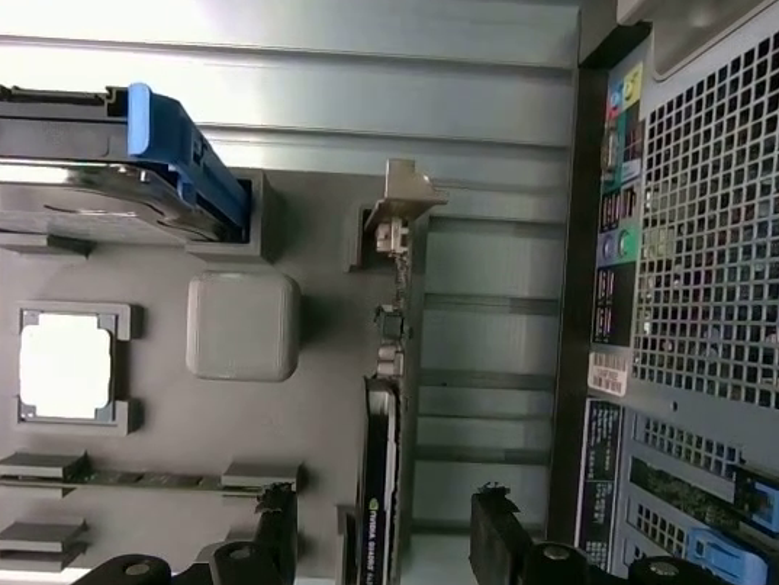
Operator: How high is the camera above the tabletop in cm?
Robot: Approx. 29.7 cm
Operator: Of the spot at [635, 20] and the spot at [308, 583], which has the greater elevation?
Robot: The spot at [635, 20]
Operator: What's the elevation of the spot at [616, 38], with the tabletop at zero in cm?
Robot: Approx. 4.4 cm
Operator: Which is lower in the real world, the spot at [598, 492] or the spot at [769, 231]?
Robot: The spot at [598, 492]
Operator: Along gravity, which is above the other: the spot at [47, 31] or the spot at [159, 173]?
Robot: The spot at [159, 173]
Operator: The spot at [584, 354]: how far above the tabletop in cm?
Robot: Approx. 1.6 cm
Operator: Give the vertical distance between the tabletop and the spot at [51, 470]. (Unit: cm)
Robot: Approx. 3.3 cm
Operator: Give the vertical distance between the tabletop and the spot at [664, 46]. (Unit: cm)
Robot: Approx. 5.8 cm
